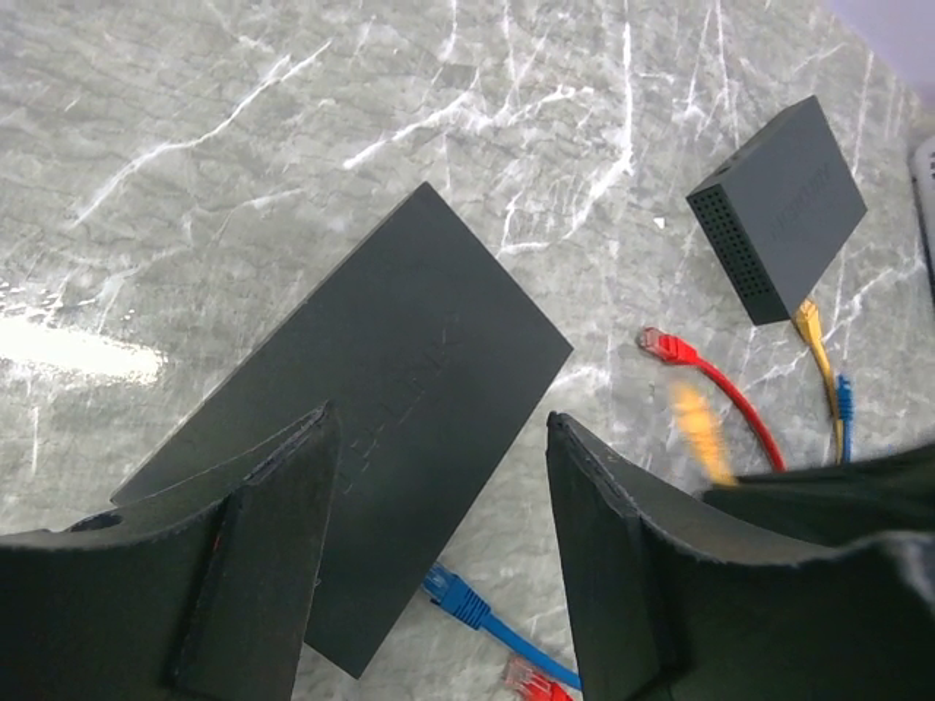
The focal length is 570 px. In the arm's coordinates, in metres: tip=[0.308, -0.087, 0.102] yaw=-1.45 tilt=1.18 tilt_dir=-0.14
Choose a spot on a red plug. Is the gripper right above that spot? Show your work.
Red plug: pixel (666, 346)
Going straight down, the gripper lands at: (355, 436)
Gap right in the image ≈ 0.180 m
Gap up in the image ≈ 0.059 m
Image right, in the arm's axes = (cos(yaw), sin(yaw)) = (cos(-1.45), sin(-1.45)) = (0.121, -0.993)
Image up, in the arm's axes = (-sin(yaw), cos(yaw)) = (0.993, 0.121)
Move = gap right · image right + gap up · image up = 0.180 · (0.121, -0.993) + 0.059 · (0.993, 0.121) = (0.080, -0.172) m
Target = tip + move = (0.308, -0.087) + (0.080, -0.172) = (0.388, -0.259) m
Length of the move = √(0.080² + (-0.172)²) = 0.190 m
Lined up (within 0.02 m)? 0.190 ≥ 0.02, so no
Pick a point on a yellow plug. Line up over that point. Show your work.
Yellow plug: pixel (696, 419)
Going straight down, the gripper lands at: (355, 436)
Gap right in the image ≈ 0.218 m
Gap up in the image ≈ 0.022 m
Image right, in the arm's axes = (cos(yaw), sin(yaw)) = (cos(-1.45), sin(-1.45)) = (0.121, -0.993)
Image up, in the arm's axes = (-sin(yaw), cos(yaw)) = (0.993, 0.121)
Move = gap right · image right + gap up · image up = 0.218 · (0.121, -0.993) + 0.022 · (0.993, 0.121) = (0.048, -0.214) m
Target = tip + move = (0.308, -0.087) + (0.048, -0.214) = (0.356, -0.301) m
Length of the move = √(0.048² + (-0.214)²) = 0.219 m
Lined up to begin with (within 0.02 m)? 0.219 ≥ 0.02, so no
